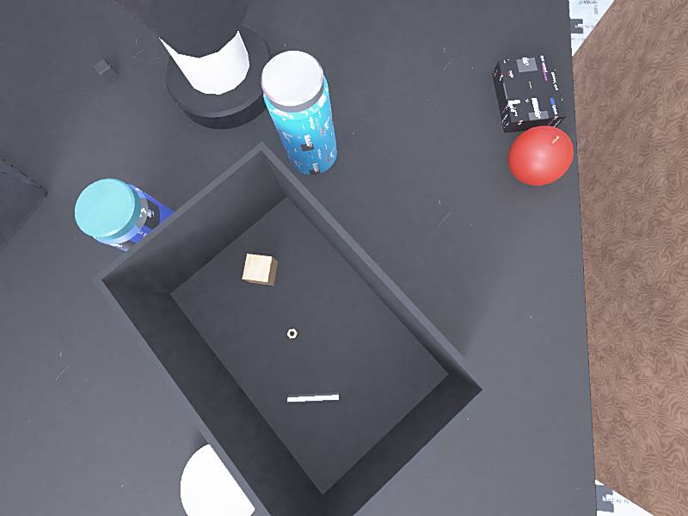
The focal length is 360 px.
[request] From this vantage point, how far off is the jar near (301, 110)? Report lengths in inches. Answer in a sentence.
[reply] It's roughly 13.1 inches from the lens.
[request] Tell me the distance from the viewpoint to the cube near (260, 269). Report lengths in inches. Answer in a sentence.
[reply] That's 16.0 inches.
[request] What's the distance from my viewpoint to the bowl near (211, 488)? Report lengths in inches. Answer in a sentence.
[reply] It's roughly 15.3 inches from the lens.
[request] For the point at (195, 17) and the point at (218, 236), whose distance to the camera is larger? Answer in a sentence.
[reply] I'd go with the point at (218, 236).
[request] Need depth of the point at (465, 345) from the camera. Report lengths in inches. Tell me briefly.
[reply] Roughly 16.1 inches.
